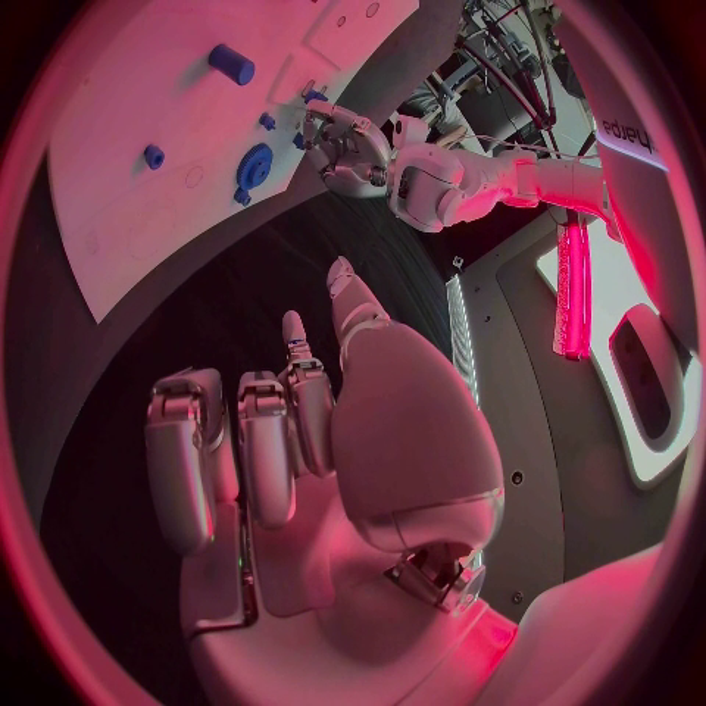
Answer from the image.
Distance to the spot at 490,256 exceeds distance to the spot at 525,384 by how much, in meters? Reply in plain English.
I'd say 1.17 metres.
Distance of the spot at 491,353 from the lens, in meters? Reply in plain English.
Estimated at 1.64 metres.
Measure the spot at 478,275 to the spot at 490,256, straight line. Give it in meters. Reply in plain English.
~0.36 metres
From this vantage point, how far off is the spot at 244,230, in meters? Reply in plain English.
I'd say 0.36 metres.
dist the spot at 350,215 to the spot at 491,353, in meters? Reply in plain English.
Straight line: 1.63 metres.
